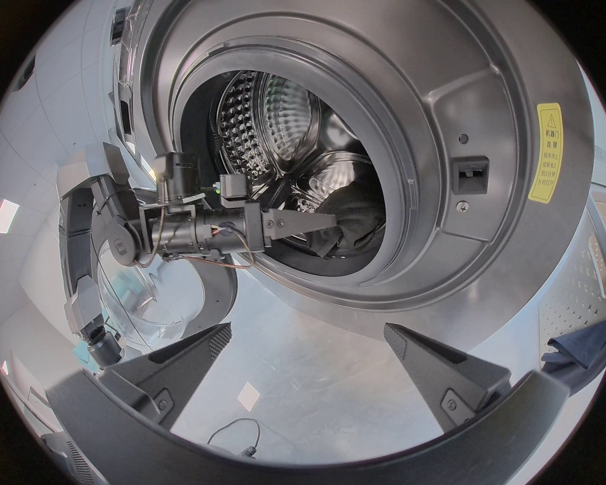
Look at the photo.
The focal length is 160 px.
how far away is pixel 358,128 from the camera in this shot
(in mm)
77 mm.

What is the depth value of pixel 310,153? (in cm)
41.5 cm.

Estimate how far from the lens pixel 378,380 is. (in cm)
32.4 cm.

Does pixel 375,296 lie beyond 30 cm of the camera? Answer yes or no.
No.

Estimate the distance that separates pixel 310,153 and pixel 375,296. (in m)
0.384 m.

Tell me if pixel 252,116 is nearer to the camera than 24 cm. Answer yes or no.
No.

